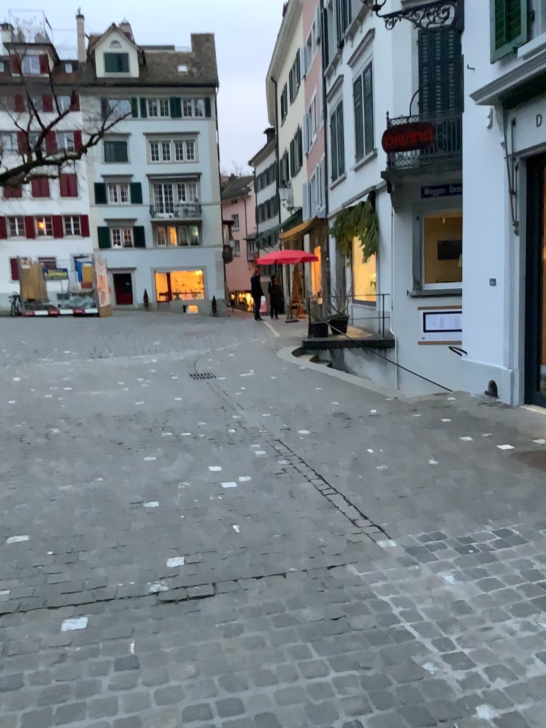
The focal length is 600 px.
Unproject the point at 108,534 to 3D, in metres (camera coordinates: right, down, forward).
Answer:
(-0.88, 0.96, 3.25)

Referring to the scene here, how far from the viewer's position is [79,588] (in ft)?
8.73

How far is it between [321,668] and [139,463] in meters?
2.72

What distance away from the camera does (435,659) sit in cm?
212

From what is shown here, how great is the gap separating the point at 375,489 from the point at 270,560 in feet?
3.92

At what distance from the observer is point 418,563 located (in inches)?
113

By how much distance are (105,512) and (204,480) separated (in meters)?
0.77

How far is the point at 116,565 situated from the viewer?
2.88 metres

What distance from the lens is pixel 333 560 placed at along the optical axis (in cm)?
292

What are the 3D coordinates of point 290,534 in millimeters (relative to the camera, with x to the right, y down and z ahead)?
(98, 958, 3238)

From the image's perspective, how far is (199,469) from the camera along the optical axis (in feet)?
14.4

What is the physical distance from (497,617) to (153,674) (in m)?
1.33

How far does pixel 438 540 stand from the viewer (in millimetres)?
3100

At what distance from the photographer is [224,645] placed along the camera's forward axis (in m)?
2.22

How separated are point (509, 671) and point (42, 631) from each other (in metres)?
1.71

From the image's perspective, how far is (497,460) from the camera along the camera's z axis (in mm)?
4266

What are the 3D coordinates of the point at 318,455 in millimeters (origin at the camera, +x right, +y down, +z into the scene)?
(362, 767, 4676)
